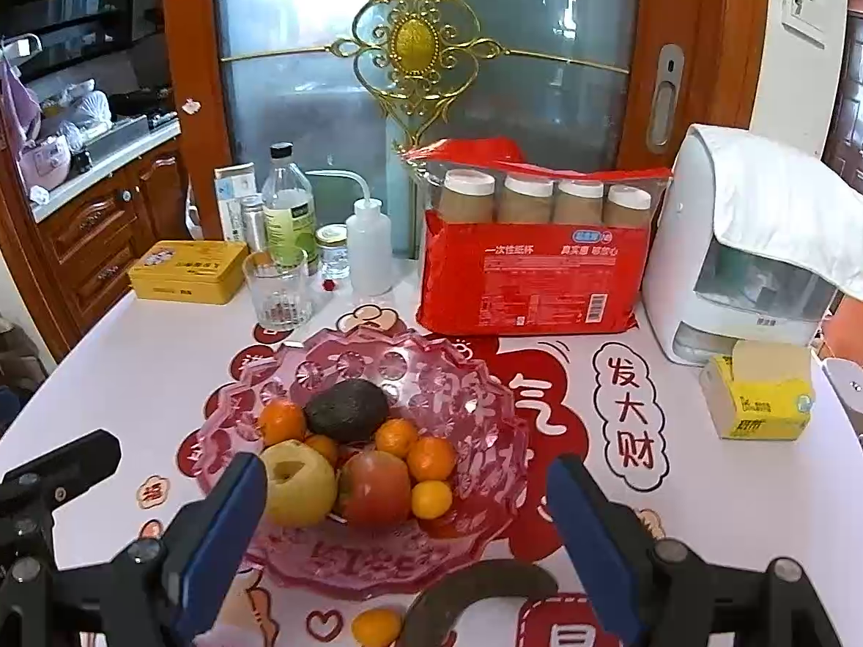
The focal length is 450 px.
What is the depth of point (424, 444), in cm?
37.5
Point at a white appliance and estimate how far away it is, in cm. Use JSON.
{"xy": [760, 235], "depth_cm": 34.6}
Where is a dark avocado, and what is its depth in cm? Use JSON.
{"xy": [349, 410], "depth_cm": 39.2}
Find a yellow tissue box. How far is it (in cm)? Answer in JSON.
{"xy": [190, 272], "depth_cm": 58.9}
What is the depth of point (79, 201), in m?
1.132
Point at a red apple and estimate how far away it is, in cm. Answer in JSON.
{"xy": [373, 480], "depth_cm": 32.9}
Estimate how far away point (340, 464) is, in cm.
40.2
